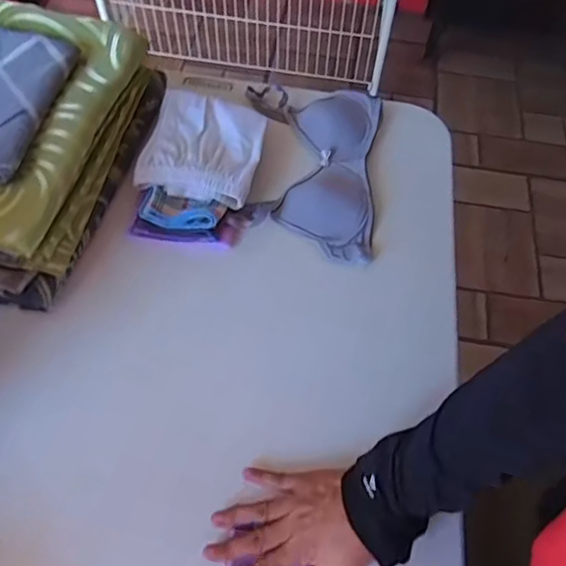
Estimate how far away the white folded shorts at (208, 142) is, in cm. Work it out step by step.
Endpoints: (149, 136), (259, 161)
Real size ~ 14.6 cm
Size in pixels = sqrt((259 - 149)**2 + (161 - 136)**2) = 113 px
Focal length ~ 550 px
Depth = focal length * real size / size in pixels = 550 * 14.6 / 113 = 71.1 cm
